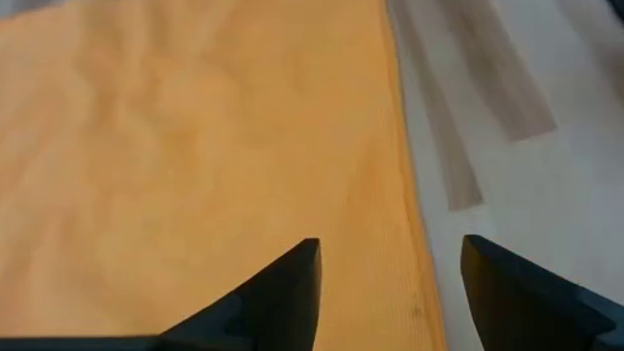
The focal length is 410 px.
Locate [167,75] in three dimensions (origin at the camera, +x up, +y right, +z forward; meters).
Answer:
(0.062, -0.090, 0.267)

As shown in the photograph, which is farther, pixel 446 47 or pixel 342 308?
pixel 446 47

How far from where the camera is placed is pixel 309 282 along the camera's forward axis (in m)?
0.088

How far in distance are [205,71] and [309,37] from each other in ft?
0.220

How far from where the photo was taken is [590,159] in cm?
16.7

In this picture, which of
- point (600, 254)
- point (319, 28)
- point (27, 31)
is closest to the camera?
point (600, 254)

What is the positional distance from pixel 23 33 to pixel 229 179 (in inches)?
9.47

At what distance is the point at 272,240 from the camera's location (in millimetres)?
192

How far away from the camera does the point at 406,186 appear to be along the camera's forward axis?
186 millimetres

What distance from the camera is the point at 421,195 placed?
182 mm

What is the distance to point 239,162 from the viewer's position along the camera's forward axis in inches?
8.61

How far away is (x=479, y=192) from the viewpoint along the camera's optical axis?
6.87 inches

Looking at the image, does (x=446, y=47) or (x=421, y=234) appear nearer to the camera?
(x=421, y=234)

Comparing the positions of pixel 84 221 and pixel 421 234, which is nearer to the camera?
pixel 421 234

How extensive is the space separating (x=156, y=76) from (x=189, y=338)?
0.241 meters

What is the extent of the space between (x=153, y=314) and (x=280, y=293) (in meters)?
0.142

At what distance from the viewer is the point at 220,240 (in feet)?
0.655

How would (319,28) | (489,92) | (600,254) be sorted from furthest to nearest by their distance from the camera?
(319,28) → (489,92) → (600,254)

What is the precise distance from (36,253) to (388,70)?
20.8 centimetres

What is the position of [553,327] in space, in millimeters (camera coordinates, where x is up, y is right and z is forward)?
(-24, 38, 61)

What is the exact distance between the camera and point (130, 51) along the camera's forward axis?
0.289 meters

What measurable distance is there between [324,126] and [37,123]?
0.631 feet

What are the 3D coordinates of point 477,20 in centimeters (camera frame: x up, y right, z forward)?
(8.5, 9.1, 21.9)
